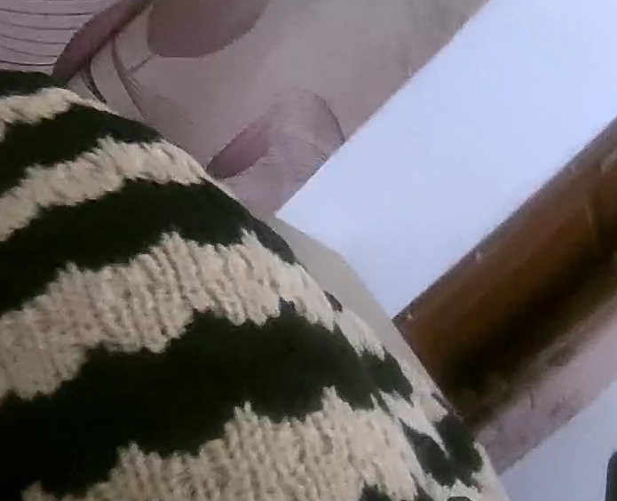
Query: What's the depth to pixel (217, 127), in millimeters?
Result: 418 millimeters.
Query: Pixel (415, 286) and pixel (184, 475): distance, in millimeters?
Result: 818 millimeters.
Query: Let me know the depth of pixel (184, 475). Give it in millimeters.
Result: 93 millimeters.
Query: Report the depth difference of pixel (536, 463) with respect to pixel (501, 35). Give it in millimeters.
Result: 974 millimeters.
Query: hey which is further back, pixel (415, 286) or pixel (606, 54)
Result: Pixel (415, 286).
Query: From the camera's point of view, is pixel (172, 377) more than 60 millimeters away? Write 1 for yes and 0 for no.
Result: 1
